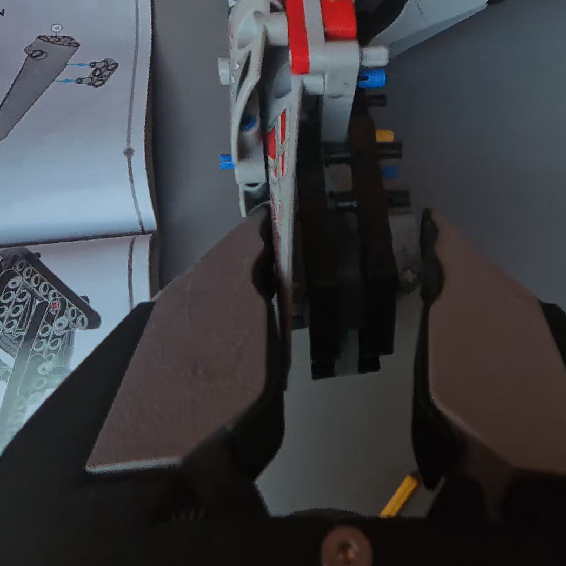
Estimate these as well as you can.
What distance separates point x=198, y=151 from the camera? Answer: 0.191 m
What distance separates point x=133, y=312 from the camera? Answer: 0.097 m
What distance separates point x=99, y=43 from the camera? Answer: 0.196 m
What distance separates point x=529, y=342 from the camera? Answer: 0.077 m
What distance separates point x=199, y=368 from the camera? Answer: 0.082 m
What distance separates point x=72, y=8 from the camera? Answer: 0.200 m
